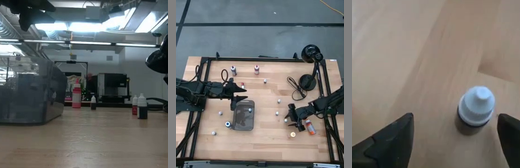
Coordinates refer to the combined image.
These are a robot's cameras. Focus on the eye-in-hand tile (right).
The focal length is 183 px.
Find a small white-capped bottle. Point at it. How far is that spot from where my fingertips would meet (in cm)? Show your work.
Where the fingertips would meet: at (455, 127), depth: about 10.9 cm
Small white-capped bottle: at (475, 110), depth: about 8.3 cm
Forward = object depth - fingertip depth = 8.3 - 10.9 = -2.6 cm
Right of the fingertips: about 0.7 cm
Down from the fingertips: about -1.2 cm
Total distance = sqrt(forward^2 + right^2 + down^2) = sqrt((-2.6)^2 + 0.7^2 + (-1.2)^2) = 2.9 cm
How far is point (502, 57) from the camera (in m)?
0.141
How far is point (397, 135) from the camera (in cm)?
7.9
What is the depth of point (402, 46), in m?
0.147
